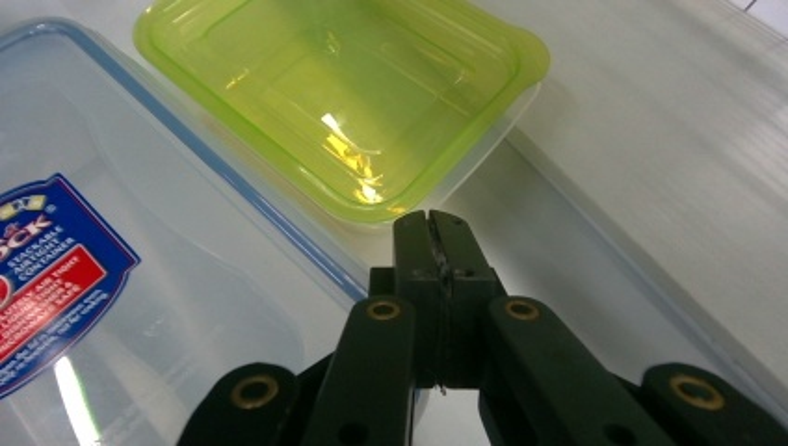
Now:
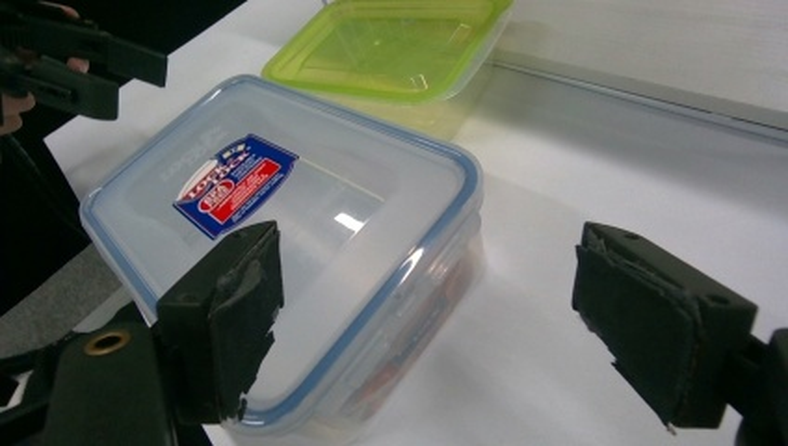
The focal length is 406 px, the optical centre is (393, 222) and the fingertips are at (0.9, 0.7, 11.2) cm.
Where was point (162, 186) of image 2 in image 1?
out of view
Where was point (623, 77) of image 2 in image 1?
[635, 242]
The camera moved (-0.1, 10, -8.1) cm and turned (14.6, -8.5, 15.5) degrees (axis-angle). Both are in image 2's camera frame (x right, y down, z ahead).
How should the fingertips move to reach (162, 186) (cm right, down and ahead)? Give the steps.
Match in image 1: out of view, so can't triangulate
Depth by eye ≈ 20.2 cm
Right of the camera = (x - centre x) × depth / focal length = (162 - 393) × 20.2 / 406 = -11.5 cm
Down from the camera = (y - centre y) × depth / focal length = (186 - 222) × 20.2 / 406 = -1.8 cm
From the fingertips = (right, down, depth) - fingertips = (-11.5, -1.8, 20.2) - (0.9, 0.7, 11.2) = (-12.4, -2.5, 9.0) cm
Is that point where the fingertips would close? no
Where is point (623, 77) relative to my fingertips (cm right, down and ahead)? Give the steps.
Match in image 1: (635, 242)
Lens distortion: small
Corrected for the turn = (635, 242) rotated by (-14.6, 8.5, -15.5) degrees = (744, 271)
Parallax in y = 271 - 77 = 194 px
Pixels from centre = 271 - 222 = 49 px
Depth = (focal length × move down - pixels from centre × move ahead) / parallax = (406 × 10 - 49 × (-8.1)) / 194 = (4060 - (-396.9)) / 194 = 4456.9 / 194 = 23.0 cm
Right of the camera ≈ 13.2 cm
Down from the camera ≈ -8.3 cm
From the fingertips = (right, down, depth) - fingertips = (13.2, -8.3, 23.0) - (0.9, 0.7, 11.2) = (12.3, -9.0, 11.8) cm
Is that point where the fingertips would close? no
